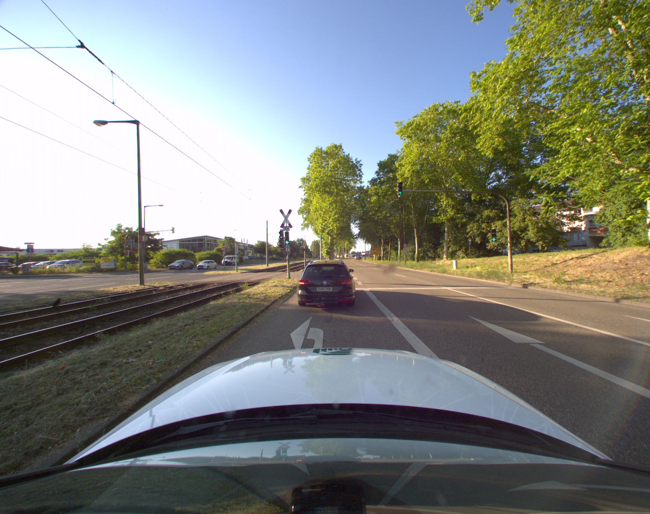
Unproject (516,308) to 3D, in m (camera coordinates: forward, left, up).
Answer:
(6.95, -5.35, -1.49)

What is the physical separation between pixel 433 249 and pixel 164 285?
47221 millimetres

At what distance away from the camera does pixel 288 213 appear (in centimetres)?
1568

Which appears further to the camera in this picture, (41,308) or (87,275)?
(87,275)

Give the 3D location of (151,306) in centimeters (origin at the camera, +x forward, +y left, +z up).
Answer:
(851, 623, -175)

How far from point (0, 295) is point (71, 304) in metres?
8.50

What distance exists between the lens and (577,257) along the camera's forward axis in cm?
1409

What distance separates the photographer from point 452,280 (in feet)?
50.3

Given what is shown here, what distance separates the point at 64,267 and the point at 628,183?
5977 centimetres

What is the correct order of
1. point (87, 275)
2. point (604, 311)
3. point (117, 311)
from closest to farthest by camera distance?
point (604, 311)
point (117, 311)
point (87, 275)

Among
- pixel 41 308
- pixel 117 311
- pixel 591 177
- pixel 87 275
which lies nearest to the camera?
pixel 117 311

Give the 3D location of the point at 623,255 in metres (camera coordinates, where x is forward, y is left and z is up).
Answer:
(11.71, -14.16, 0.01)

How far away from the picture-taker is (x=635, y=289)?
8527mm

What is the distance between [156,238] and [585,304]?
1901 inches

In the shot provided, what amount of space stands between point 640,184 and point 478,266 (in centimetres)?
946

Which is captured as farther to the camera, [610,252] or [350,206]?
[350,206]

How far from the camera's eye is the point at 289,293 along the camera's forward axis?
33.4 ft

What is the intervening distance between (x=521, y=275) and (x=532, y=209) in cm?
1821

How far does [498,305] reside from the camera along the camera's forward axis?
745cm

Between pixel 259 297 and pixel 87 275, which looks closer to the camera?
pixel 259 297

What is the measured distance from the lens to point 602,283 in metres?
9.98

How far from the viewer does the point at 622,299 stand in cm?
768

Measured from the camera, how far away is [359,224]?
71194 millimetres
